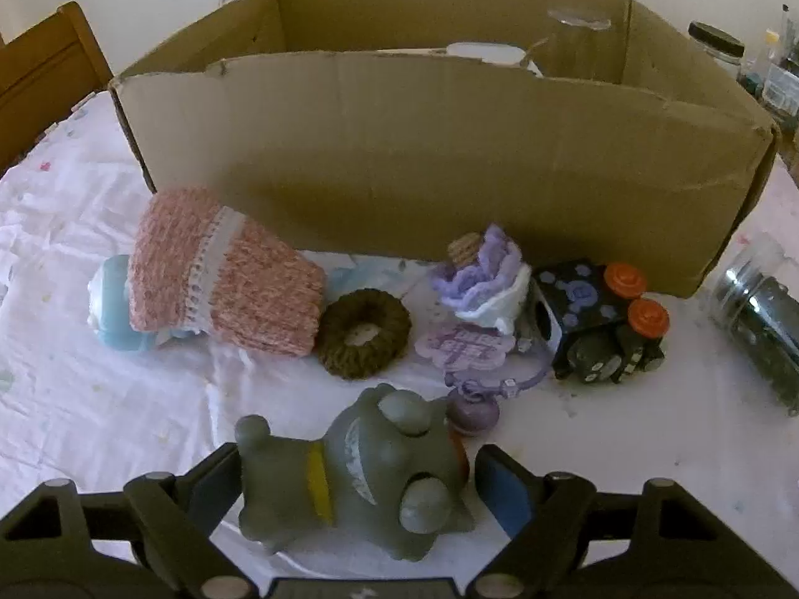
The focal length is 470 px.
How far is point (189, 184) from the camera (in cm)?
21.0
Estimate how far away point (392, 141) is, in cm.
16.7
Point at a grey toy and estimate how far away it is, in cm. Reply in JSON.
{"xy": [386, 474], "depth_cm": 12.1}
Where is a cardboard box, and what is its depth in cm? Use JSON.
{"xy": [272, 103], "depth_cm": 16.3}
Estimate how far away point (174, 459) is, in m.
0.173
